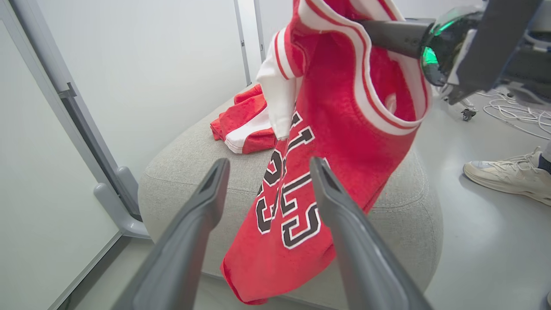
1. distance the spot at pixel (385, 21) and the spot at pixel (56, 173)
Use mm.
~690 mm
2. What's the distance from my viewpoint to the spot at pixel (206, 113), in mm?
~1067 mm
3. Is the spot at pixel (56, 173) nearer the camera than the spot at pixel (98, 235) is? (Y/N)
Y
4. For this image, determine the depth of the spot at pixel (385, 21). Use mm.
~163 mm
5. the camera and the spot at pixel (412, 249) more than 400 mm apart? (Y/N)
N
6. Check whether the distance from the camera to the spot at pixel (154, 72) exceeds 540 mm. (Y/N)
Y
